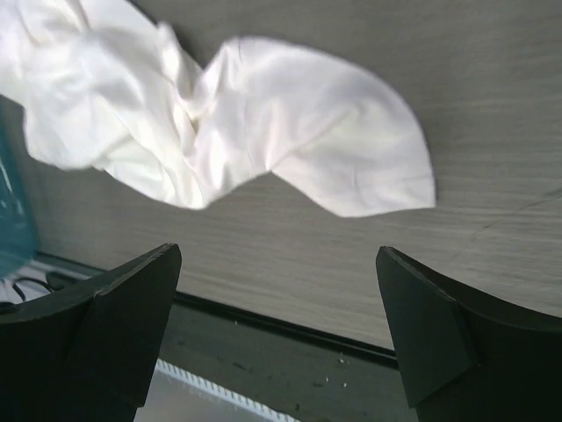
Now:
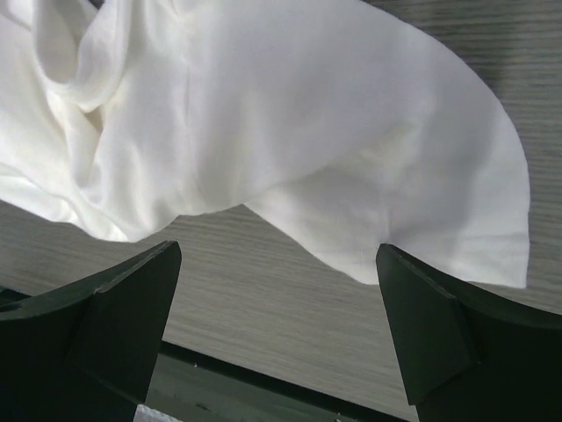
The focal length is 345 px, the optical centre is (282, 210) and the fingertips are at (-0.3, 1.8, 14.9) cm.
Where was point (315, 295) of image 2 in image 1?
[319, 240]
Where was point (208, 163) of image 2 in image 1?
[254, 141]
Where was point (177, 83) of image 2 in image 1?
[241, 102]
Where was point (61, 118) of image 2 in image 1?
[178, 123]
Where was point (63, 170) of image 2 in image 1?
[175, 151]
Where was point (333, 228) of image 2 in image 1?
[325, 182]
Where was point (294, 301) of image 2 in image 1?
[306, 247]
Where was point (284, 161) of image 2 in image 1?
[294, 137]
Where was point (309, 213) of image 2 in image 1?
[311, 174]
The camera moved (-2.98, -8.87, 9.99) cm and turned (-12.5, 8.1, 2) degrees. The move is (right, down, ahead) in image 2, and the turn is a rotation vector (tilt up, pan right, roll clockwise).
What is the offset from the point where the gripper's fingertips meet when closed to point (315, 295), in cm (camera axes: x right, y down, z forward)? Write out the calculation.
Same point in image 1: (319, 240)
Lens distortion: small
With the camera's turn undone = (319, 240) rotated by (12.5, -8.1, -2) degrees = (270, 164)
Disparity in y = 164 - 295 = -131 px
Pixels from centre = 164 - 210 = -46 px
Depth = (focal length * move down - pixels from centre * move ahead) / disparity = (345 * (-8.87) - (-46) * 9.99) / (-131) = (-3060.15 - (-459.54)) / (-131) = -2600.61 / (-131) = 19.9 cm
Right of the camera = (x - centre x) * depth / focal length = (315 - 282) * 19.9 / 345 = 1.9 cm
Down from the camera = (y - centre y) * depth / focal length = (295 - 210) * 19.9 / 345 = 4.9 cm
Offset = (right, down, depth) - fingertips = (1.9, 4.9, 19.9) - (-0.3, 1.8, 14.9) = (2.2, 3.1, 5.0) cm
Between the fingers? no
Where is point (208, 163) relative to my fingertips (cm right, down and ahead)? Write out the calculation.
Same point in image 1: (254, 141)
Lens distortion: small
With the camera's turn undone = (254, 141) rotated by (12.5, -8.1, -2) degrees = (196, 57)
Disparity in y = 57 - 163 = -106 px
Pixels from centre = 57 - 210 = -153 px
Depth = (focal length * move down - pixels from centre * move ahead) / disparity = (345 * (-8.87) - (-153) * 9.99) / (-106) = (-3060.15 - (-1528.47)) / (-106) = -1531.68 / (-106) = 14.4 cm
Right of the camera = (x - centre x) * depth / focal length = (208 - 282) * 14.4 / 345 = -3.1 cm
Down from the camera = (y - centre y) * depth / focal length = (163 - 210) * 14.4 / 345 = -2.0 cm
Offset = (right, down, depth) - fingertips = (-3.1, -2.0, 14.4) - (-0.3, 1.8, 14.9) = (-2.8, -3.8, -0.5) cm
Between the fingers? no
